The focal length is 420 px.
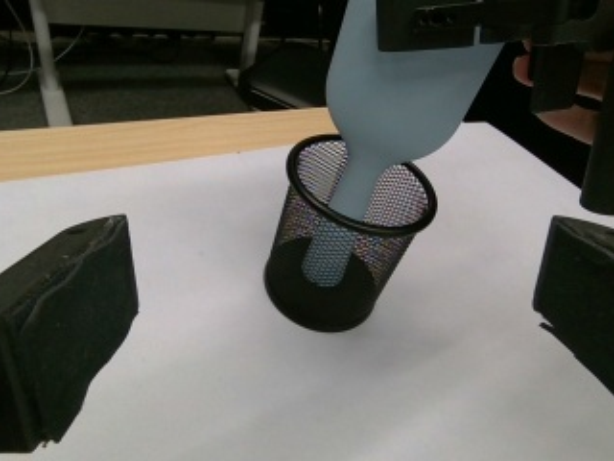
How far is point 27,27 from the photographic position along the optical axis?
1.588 metres

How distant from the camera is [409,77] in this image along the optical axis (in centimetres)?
19.3

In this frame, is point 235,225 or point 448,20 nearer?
point 448,20

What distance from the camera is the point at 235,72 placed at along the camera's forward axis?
6.316 feet

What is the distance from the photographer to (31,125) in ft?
4.393

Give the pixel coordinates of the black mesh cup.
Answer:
[348, 246]

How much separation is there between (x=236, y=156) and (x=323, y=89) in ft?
2.372

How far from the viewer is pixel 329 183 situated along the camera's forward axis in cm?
28.4

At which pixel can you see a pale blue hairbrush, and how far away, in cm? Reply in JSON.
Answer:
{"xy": [396, 81], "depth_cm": 19.6}

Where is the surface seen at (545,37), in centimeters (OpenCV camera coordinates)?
(8.2, -6.6, 14.2)

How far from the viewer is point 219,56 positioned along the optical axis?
79.59 inches

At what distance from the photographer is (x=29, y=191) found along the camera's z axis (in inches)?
11.95

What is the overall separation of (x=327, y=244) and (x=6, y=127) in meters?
1.480

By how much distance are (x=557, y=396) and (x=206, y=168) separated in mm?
325

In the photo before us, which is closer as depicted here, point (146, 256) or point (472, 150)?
point (146, 256)

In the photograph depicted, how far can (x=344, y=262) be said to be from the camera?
233 mm

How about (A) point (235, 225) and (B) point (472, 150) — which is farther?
(B) point (472, 150)

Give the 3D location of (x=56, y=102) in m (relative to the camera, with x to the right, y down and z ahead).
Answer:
(-0.840, -0.428, 1.391)

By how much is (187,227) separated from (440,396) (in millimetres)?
212
